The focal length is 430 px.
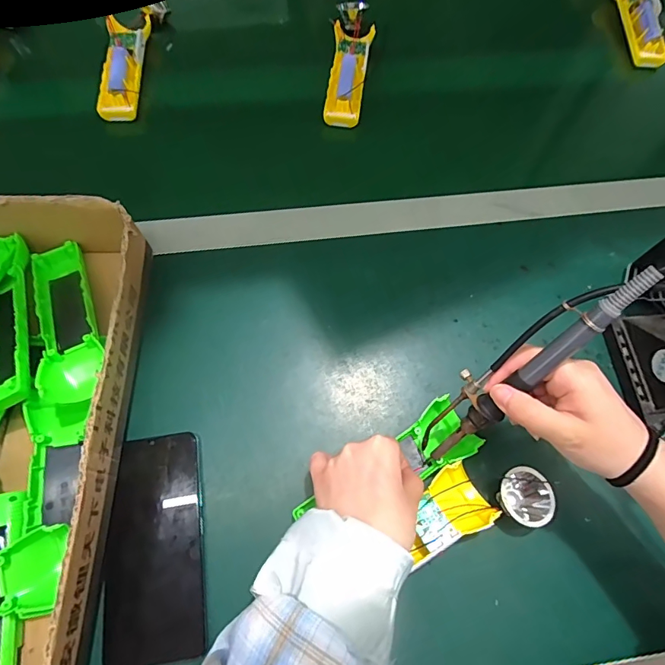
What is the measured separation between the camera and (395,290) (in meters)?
0.438

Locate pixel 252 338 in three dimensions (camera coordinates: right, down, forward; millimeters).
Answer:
(-77, 6, 422)

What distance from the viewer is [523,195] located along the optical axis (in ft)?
1.560

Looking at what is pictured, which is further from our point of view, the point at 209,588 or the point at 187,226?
the point at 187,226

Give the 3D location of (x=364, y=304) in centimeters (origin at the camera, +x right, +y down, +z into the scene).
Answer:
(3.1, -2.8, 43.1)

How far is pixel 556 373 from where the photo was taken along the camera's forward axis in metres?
0.281

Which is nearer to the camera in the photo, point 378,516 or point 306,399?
point 378,516

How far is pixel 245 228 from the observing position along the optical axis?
1.506 ft

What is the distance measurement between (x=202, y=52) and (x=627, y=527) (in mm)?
812

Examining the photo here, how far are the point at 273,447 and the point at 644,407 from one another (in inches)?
12.95

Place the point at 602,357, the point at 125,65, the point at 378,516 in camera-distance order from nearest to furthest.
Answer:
the point at 378,516
the point at 602,357
the point at 125,65

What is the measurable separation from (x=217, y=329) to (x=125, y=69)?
0.355m

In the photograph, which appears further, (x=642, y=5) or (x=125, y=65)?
(x=642, y=5)

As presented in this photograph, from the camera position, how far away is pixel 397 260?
0.448 m

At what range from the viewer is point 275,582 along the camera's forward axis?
0.915 ft

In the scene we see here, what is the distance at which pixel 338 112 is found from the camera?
518 mm

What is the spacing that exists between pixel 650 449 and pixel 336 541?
205mm

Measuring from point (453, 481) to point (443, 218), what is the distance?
0.265 metres

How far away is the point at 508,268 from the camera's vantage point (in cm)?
45.2

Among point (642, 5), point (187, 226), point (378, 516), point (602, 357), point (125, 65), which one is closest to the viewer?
point (378, 516)

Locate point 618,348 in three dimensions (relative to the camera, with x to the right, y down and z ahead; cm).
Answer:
(26.7, 1.5, 40.5)

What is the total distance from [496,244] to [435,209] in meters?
0.074

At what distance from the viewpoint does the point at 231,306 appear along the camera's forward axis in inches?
17.04
